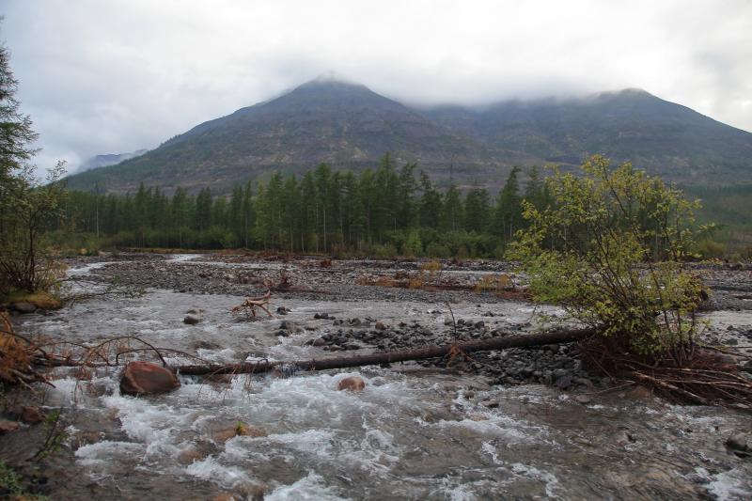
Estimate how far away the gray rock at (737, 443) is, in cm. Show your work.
Edge pixels: (725, 443), (751, 446)
Physical span ≈ 38.6 cm
Span in pixels = √((751 − 725)² + (446 − 443)²) = 26 px
Focal length ≈ 440 px
Depth = focal length × physical span ÷ span in pixels = 440 × 38.6 ÷ 26 = 653.2 cm
